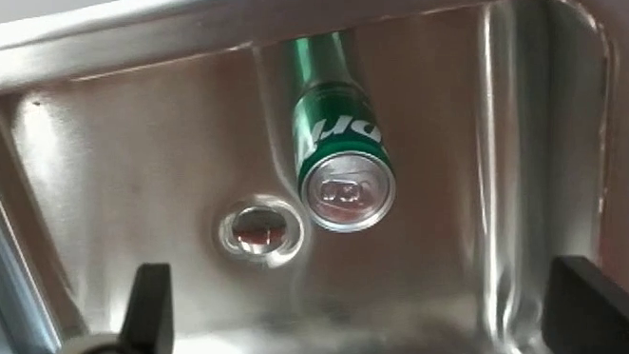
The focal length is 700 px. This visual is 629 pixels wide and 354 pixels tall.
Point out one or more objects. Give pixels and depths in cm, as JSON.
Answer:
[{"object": "drain", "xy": [261, 230], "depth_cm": 52.7}]

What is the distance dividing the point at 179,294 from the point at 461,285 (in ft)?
0.73

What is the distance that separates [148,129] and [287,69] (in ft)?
0.35

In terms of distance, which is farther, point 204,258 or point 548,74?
point 204,258

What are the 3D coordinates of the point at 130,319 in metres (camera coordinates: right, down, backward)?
(-0.035, 0.027, -0.127)

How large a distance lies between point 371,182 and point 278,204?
0.11 m

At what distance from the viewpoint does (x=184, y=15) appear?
34.8cm

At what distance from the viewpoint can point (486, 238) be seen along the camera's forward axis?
53.4 centimetres

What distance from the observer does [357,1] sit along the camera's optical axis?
1.149 feet

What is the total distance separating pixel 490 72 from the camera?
18.78 inches

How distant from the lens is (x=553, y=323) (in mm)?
164

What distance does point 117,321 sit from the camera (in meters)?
0.55

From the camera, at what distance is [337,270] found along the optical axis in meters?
0.55

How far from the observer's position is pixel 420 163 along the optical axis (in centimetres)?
50.8

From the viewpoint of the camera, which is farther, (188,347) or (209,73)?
(188,347)

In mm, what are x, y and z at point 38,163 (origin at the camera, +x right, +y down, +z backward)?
(-198, -10, -481)

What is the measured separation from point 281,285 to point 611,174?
253 millimetres

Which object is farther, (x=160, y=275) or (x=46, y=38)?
(x=46, y=38)
